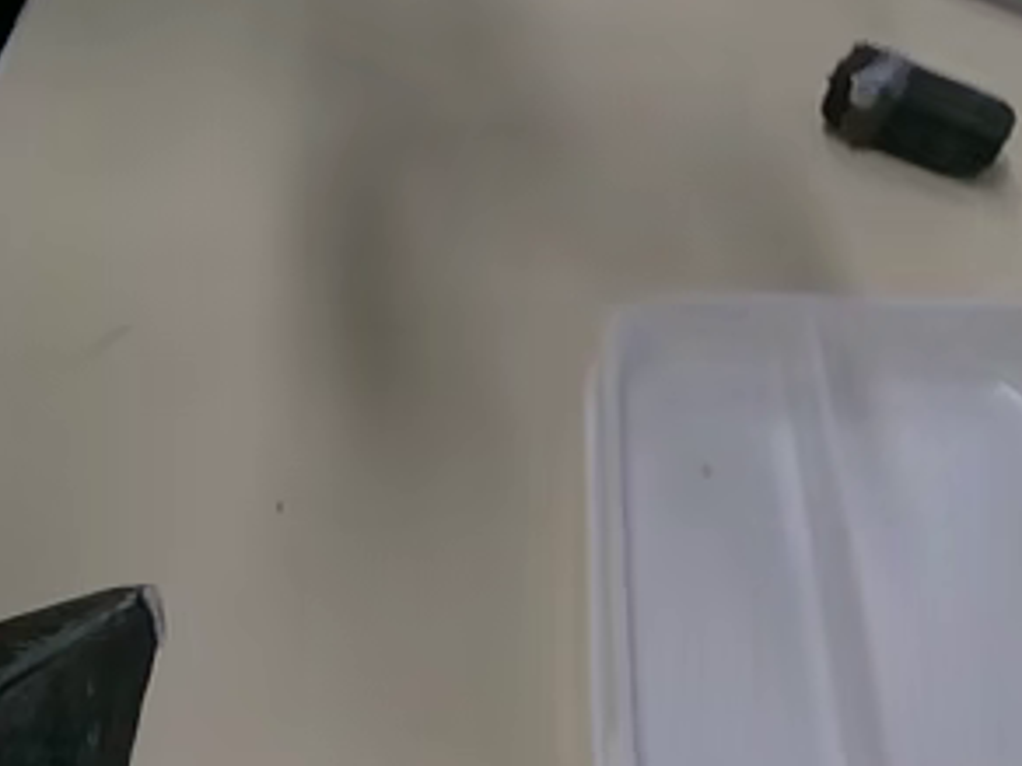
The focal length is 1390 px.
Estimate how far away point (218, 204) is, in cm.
27.9
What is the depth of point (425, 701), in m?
0.21
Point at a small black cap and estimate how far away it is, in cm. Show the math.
Pixel: (922, 106)
Edge pixels: (831, 81), (998, 154)
Apparent size = √((998 - 831)² + (154 - 81)²) = 182 px
True size ≈ 3.8 cm
Depth = focal length · true size / apparent size = 1390 · 3.8 / 182 = 29.0 cm
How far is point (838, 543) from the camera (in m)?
0.23
